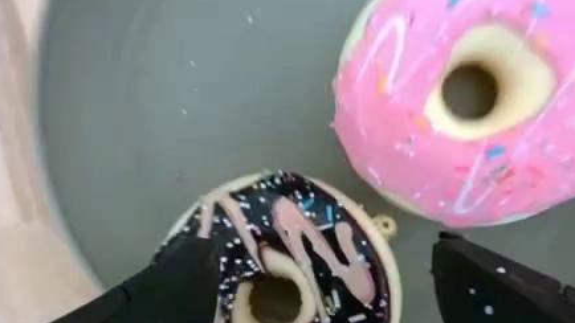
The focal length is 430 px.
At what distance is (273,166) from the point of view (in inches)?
6.35

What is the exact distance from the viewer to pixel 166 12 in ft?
0.524

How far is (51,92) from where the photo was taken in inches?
6.65

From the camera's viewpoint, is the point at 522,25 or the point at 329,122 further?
the point at 329,122

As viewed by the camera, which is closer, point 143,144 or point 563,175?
point 563,175

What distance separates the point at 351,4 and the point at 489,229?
0.091 m

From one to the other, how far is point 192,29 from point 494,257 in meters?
0.127

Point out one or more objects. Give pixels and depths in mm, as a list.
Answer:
- pink donut [481, 81]: 138 mm
- dark brown-sprinkled donut [280, 291]: 131 mm
- grey plate [164, 81]: 163 mm

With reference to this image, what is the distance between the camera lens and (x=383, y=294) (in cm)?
12.5

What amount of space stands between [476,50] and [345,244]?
0.217 feet

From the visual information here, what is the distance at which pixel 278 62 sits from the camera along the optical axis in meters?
0.158

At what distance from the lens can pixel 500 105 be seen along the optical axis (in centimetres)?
12.5

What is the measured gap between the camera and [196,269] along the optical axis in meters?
0.083

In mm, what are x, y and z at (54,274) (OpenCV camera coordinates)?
(-102, 50, 185)

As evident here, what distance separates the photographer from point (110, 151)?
0.162 metres

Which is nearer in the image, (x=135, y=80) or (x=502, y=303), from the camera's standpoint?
(x=502, y=303)

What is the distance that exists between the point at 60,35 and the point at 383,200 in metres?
0.142

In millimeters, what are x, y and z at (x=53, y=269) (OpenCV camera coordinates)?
(-102, 47, 184)
